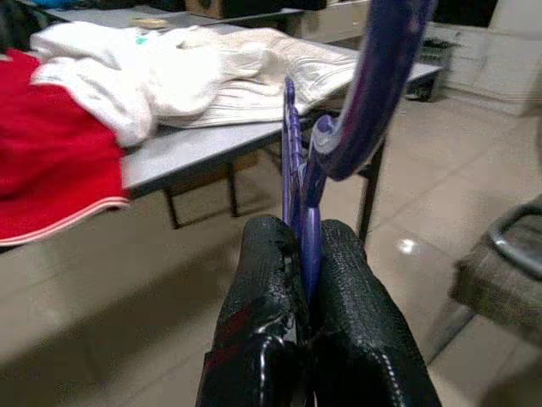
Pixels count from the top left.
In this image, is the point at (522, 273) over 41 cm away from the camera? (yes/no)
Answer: yes
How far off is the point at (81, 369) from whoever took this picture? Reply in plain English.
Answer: Approximately 87 cm.
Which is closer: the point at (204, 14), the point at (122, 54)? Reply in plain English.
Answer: The closer one is the point at (122, 54).
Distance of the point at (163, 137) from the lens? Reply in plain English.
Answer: I'd estimate 38 cm.
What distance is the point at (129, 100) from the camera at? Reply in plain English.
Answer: About 35 cm from the camera.
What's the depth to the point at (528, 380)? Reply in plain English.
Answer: The depth is 82 cm.
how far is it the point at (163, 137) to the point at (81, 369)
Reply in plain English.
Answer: About 79 cm.
